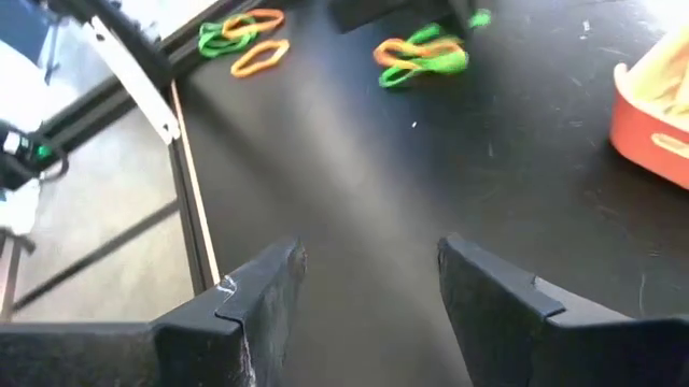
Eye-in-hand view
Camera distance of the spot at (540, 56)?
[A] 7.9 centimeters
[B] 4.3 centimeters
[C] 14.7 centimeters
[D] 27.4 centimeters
[D]
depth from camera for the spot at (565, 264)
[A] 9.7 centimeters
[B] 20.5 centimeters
[B]
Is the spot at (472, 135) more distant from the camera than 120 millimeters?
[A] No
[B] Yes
[B]
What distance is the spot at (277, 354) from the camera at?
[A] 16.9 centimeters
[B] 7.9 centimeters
[B]
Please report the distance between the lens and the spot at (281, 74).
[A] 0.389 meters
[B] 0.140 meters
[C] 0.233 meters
[A]
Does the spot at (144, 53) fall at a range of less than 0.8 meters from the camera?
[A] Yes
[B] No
[A]
